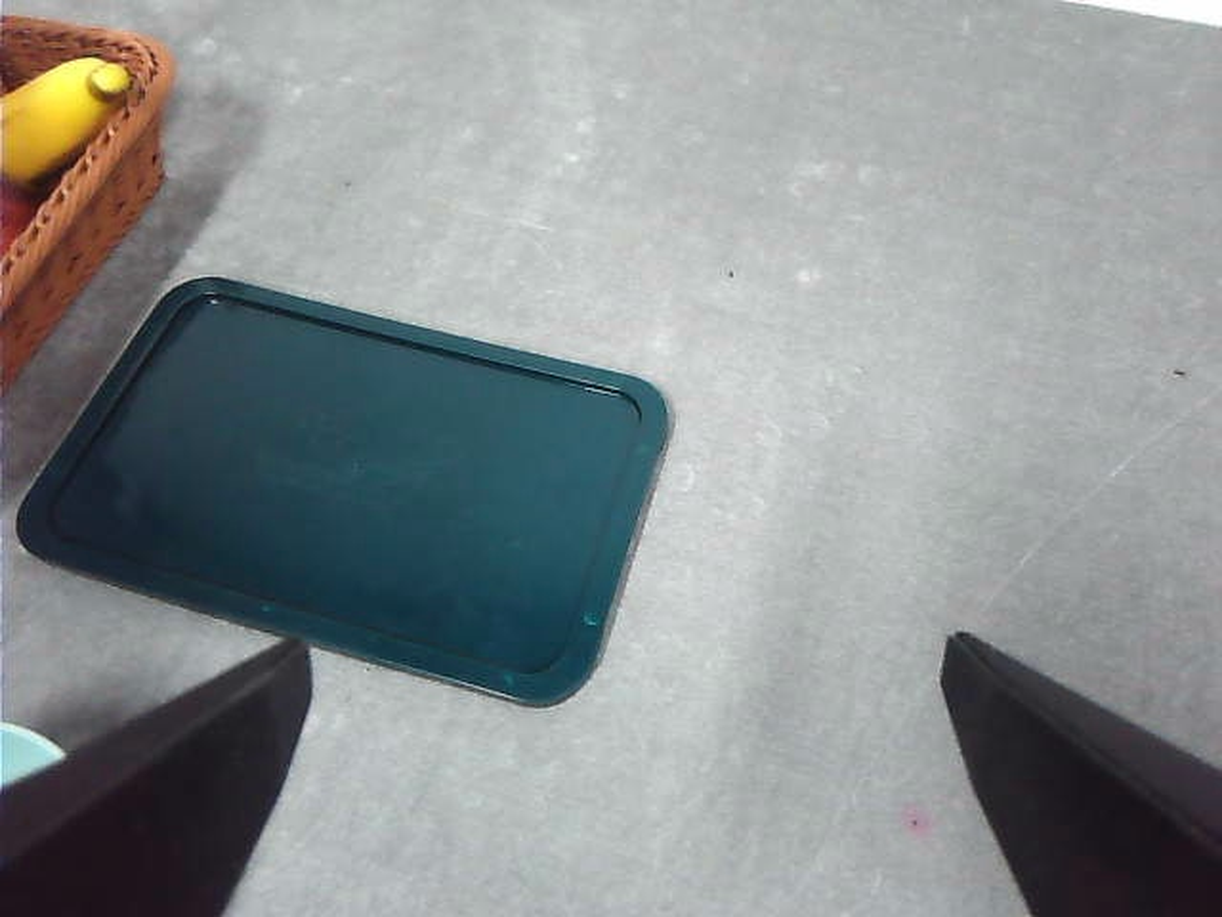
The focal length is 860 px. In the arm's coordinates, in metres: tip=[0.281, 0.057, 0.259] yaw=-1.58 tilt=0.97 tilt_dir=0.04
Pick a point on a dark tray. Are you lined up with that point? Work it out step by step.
Dark tray: at (363, 480)
Where the gripper would land, going straight down: (664, 895)
Error right in the picture ≈ -0.136 m
Error up in the picture ≈ 0.169 m
Picture right, in the arm's axes = (cos(yaw), sin(yaw)) = (cos(-1.58), sin(-1.58)) = (-0.009, -1.000)
Picture up, in the arm's axes = (-sin(yaw), cos(yaw)) = (1.000, -0.009)
Move = error right * picture right + error up * picture up = -0.136 * (-0.009, -1.000) + 0.169 * (1.000, -0.009) = (0.170, 0.134) m
Goal = tip + move = (0.281, 0.057) + (0.170, 0.134) = (0.451, 0.191) m
Length of the move = sqrt(0.170^2 + 0.134^2) = 0.216 m
Lined up (within 0.02 m)? 0.216 >= 0.02, so no
